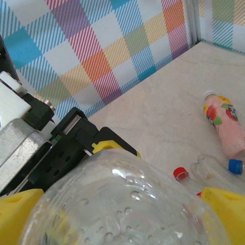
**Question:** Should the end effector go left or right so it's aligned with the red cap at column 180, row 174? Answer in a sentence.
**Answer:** With respect to the fingers, the red cap at column 180, row 174 is located on the right.

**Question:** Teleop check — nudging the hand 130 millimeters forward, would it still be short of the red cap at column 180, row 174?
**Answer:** yes

